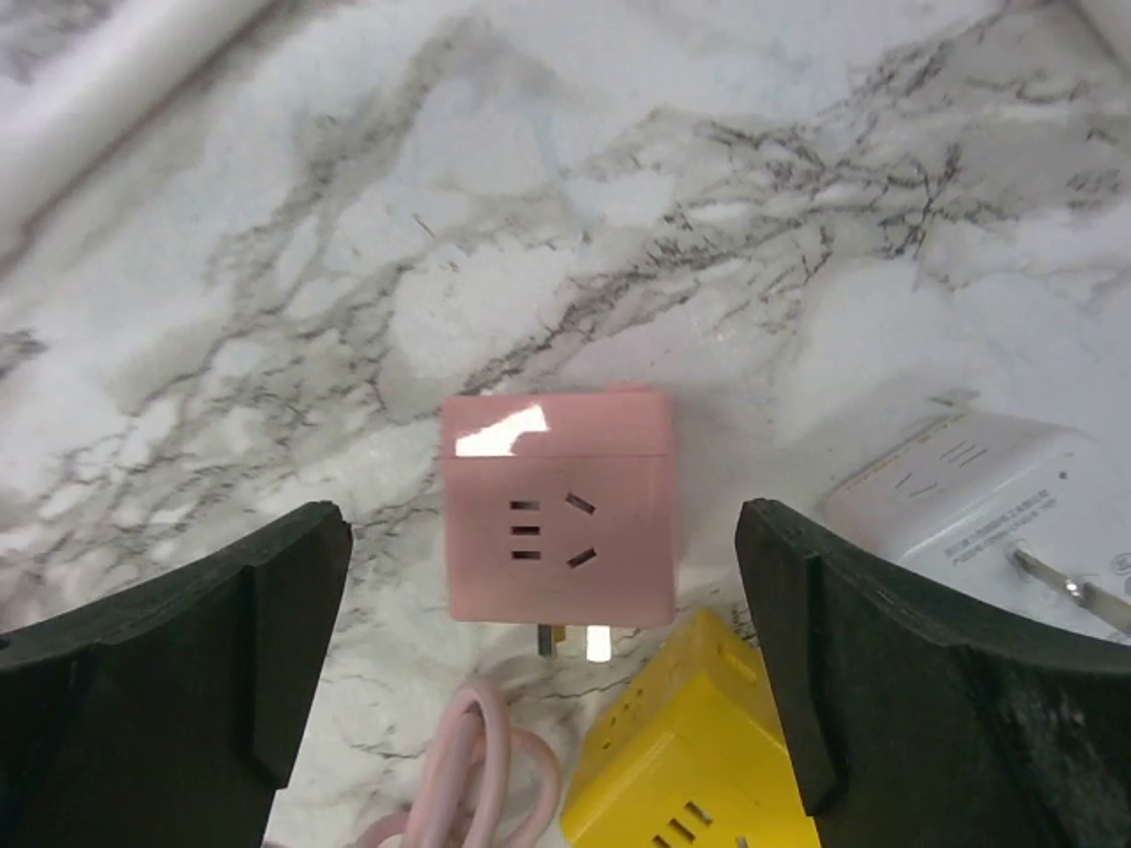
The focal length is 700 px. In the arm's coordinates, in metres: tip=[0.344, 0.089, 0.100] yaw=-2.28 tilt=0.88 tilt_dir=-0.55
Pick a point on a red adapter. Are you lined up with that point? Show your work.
Red adapter: pixel (559, 481)
Spot straight below the gripper: (564, 506)
Offset right in the image ~ -0.002 m
Offset up in the image ~ 0.007 m
Image right, in the arm's axes = (cos(yaw), sin(yaw)) = (cos(-2.28), sin(-2.28)) = (-0.651, -0.759)
Image up, in the arm's axes = (-sin(yaw), cos(yaw)) = (0.759, -0.651)
Move = offset right * image right + offset up * image up = -0.002 * (-0.651, -0.759) + 0.007 * (0.759, -0.651) = (0.007, -0.003) m
Target = tip + move = (0.344, 0.089) + (0.007, -0.003) = (0.351, 0.086) m
Length of the move = sqrt(0.007**2 + (-0.003)**2) = 0.008 m
Lined up (within 0.02 m)? 0.008 < 0.02, so yes
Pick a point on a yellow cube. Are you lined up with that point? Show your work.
Yellow cube: pixel (684, 760)
Spot straight below the gripper: (564, 506)
Offset right in the image ~ 0.028 m
Offset up in the image ~ -0.064 m
Image right, in the arm's axes = (cos(yaw), sin(yaw)) = (cos(-2.28), sin(-2.28)) = (-0.651, -0.759)
Image up, in the arm's axes = (-sin(yaw), cos(yaw)) = (0.759, -0.651)
Move = offset right * image right + offset up * image up = 0.028 * (-0.651, -0.759) + (-0.064) * (0.759, -0.651) = (-0.067, 0.020) m
Target = tip + move = (0.344, 0.089) + (-0.067, 0.020) = (0.277, 0.109) m
Length of the move = sqrt((-0.067)**2 + 0.020**2) = 0.070 m
Lined up (within 0.02 m)? 0.070 >= 0.02, so no
